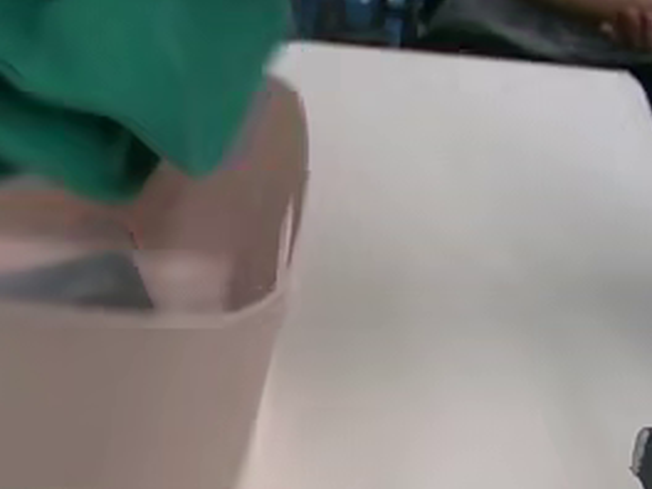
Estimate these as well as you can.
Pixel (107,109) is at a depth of 20 cm.
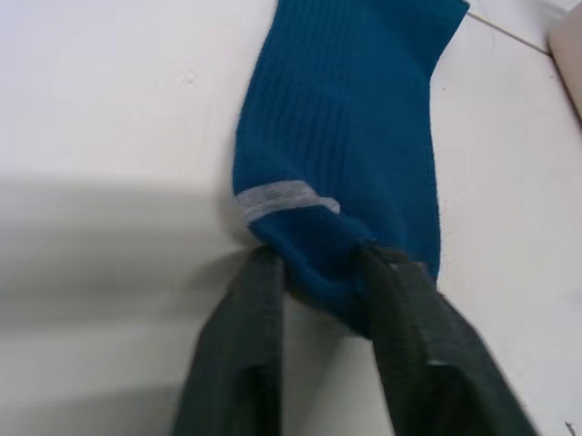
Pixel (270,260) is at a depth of 8 cm.
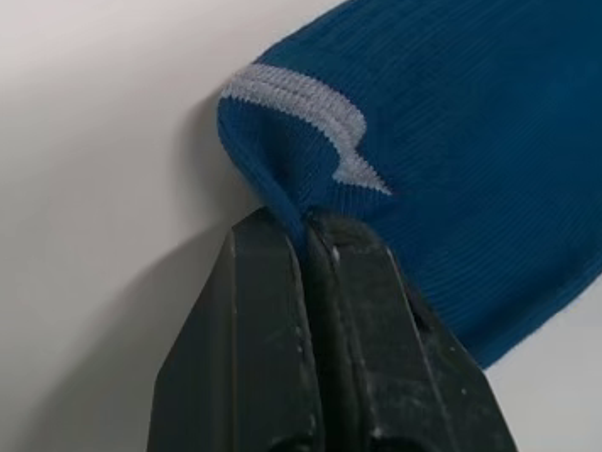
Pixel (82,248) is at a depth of 9 cm.
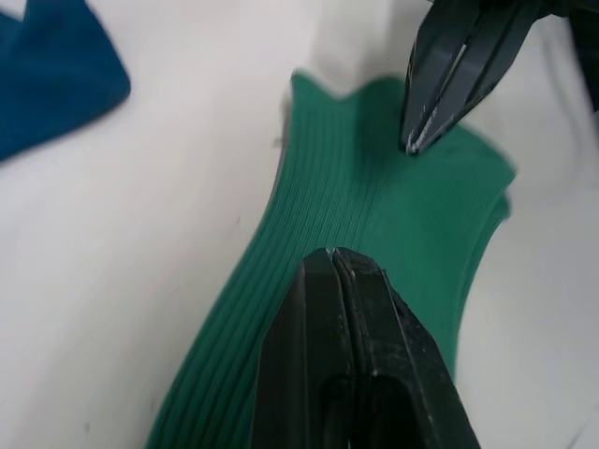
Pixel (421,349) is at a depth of 6 cm.
